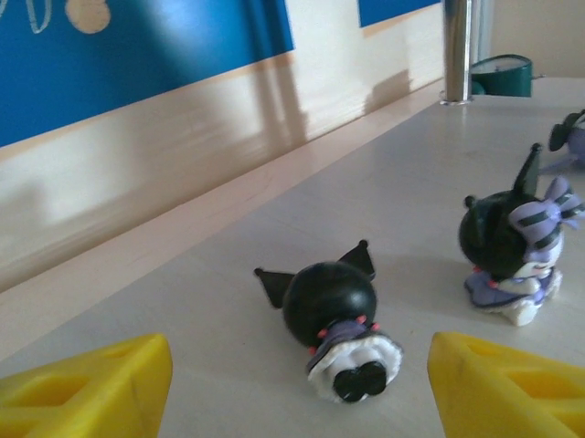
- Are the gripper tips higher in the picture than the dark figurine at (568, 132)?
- No
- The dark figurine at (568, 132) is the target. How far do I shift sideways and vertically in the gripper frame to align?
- Right: 0.159 m; up: 0.027 m
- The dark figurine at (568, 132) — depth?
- 0.209 m
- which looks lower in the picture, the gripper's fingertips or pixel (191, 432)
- Pixel (191, 432)
